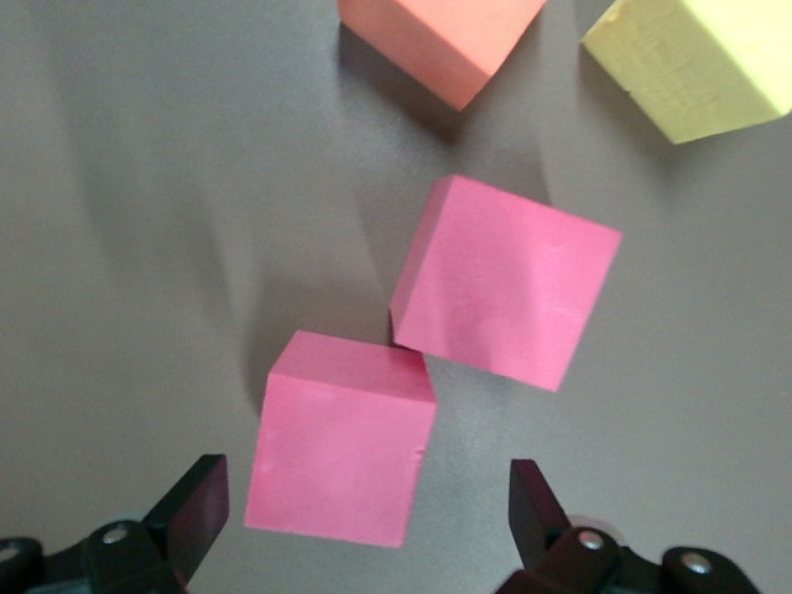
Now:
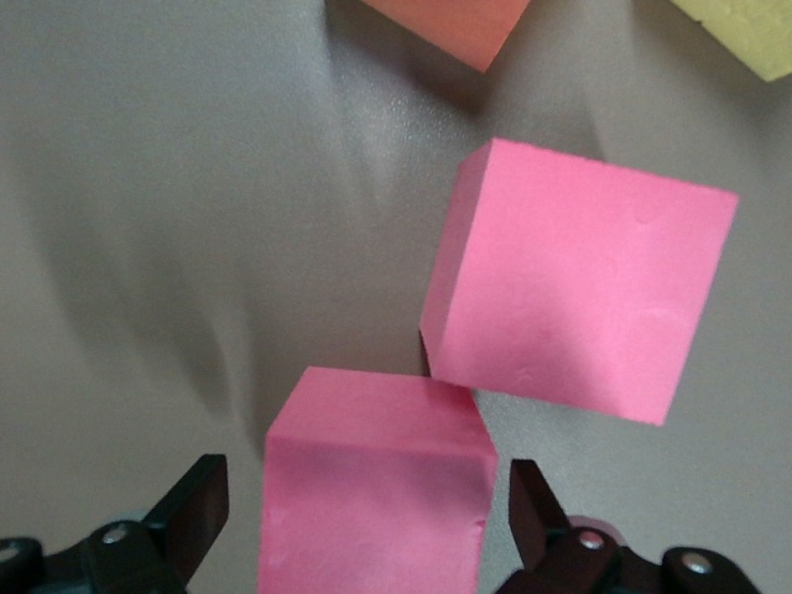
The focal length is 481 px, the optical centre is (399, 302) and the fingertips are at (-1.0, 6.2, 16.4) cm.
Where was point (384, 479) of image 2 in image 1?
[352, 415]
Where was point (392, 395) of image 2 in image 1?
[363, 356]
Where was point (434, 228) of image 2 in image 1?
[409, 229]
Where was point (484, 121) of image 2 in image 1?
[457, 149]
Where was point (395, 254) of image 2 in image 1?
[376, 247]
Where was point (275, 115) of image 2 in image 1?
[290, 126]
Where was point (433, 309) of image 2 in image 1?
[401, 292]
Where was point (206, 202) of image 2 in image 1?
[227, 189]
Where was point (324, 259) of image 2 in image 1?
[319, 245]
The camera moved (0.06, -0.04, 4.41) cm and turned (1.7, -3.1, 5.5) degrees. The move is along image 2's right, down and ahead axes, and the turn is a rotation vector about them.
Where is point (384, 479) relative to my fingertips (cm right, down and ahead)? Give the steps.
Match in image 1: (352, 415)
Lens distortion: small
Without the rotation = (352, 415) rotated by (-1.7, 3.1, -5.5) degrees = (390, 433)
Shift in y = 433 - 479 = -46 px
Pixels from centre = 433 - 302 = 131 px
Depth = (focal length · move down - pixels from centre · move ahead) / shift = (481 · (-0.04) - 131 · 4.41) / (-46) = (-19.24 - 577.71) / (-46) = -596.95 / (-46) = 13.0 cm
Right of the camera = (x - centre x) · depth / focal length = (384 - 399) · 13.0 / 481 = -0.4 cm
Down from the camera = (y - centre y) · depth / focal length = (479 - 302) · 13.0 / 481 = 4.8 cm
From the fingertips = (right, down, depth) - fingertips = (-0.4, 4.8, 13.0) - (-1.0, 6.2, 16.4) = (0.6, -1.4, -3.4) cm
Would the fingertips close on that exact spot? maybe
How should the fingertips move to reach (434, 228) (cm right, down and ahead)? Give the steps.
Match in image 1: (409, 229)
Lens distortion: small
Without the rotation = (409, 229) rotated by (-1.7, 3.1, -5.5) degrees = (429, 242)
Shift in y = 242 - 228 = 14 px
Pixels from centre = 242 - 302 = -60 px
Depth = (focal length · move down - pixels from centre · move ahead) / shift = (481 · (-0.04) - (-60) · 4.41) / 14 = (-19.24 - (-264.6)) / 14 = 245.36 / 14 = 17.5 cm
Right of the camera = (x - centre x) · depth / focal length = (434 - 399) · 17.5 / 481 = 1.3 cm
Down from the camera = (y - centre y) · depth / focal length = (228 - 302) · 17.5 / 481 = -2.7 cm
From the fingertips = (right, down, depth) - fingertips = (1.3, -2.7, 17.5) - (-1.0, 6.2, 16.4) = (2.3, -8.9, 1.1) cm
Would the fingertips close on that exact spot? no
